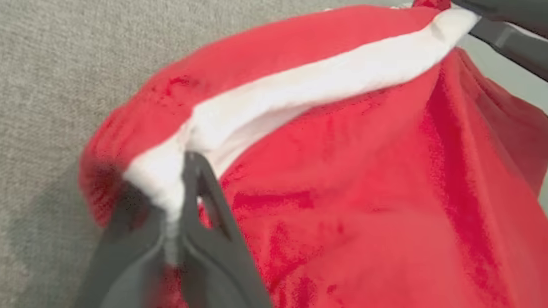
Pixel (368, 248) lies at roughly 187 mm from the camera.
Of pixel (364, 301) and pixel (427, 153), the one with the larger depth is pixel (427, 153).
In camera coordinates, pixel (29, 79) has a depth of 124 mm.
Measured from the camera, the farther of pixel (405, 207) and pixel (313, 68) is pixel (405, 207).
